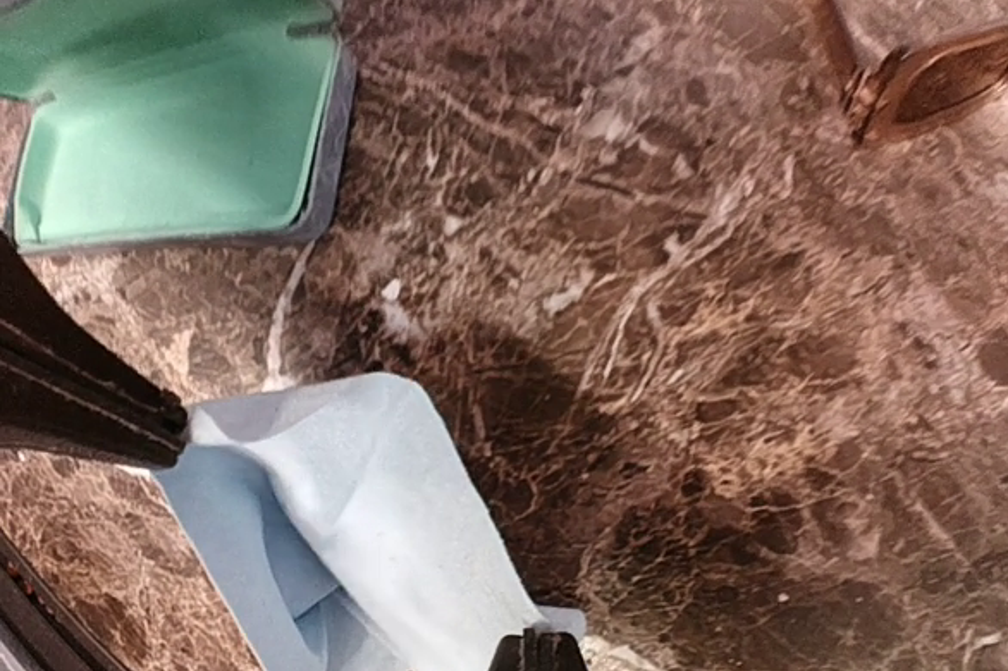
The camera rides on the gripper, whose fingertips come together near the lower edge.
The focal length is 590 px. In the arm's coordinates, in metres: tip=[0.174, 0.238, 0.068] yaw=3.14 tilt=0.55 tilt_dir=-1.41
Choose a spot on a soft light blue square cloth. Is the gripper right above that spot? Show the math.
Soft light blue square cloth: pixel (272, 465)
Going straight down, the gripper lands at: (559, 573)
Error right in the image ≈ -0.050 m
Error up in the image ≈ 0.033 m
Image right, in the arm's axes = (cos(yaw), sin(yaw)) = (cos(3.14), sin(3.14)) = (-1.000, 0.002)
Image up, in the arm's axes = (-sin(yaw), cos(yaw)) = (-0.002, -1.000)
Move = error right × image right + error up × image up = -0.050 × (-1.000, 0.002) + 0.033 × (-0.002, -1.000) = (0.050, -0.033) m
Goal = tip + move = (0.174, 0.238) + (0.050, -0.033) = (0.224, 0.205) m
Length of the move = √(0.050² + (-0.033)²) = 0.060 m
Lined up (within 0.02 m)? 0.060 ≥ 0.02, so no
